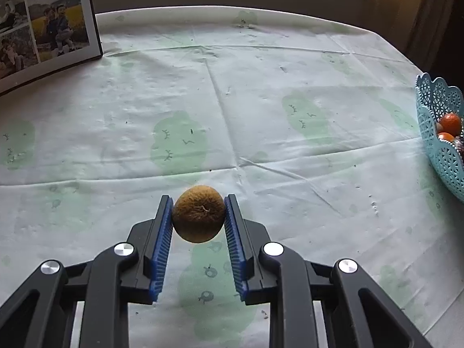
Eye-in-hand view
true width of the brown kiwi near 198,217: 2.7 centimeters
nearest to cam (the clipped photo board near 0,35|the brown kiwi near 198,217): The brown kiwi
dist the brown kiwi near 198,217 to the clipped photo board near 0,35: 30.6 centimeters
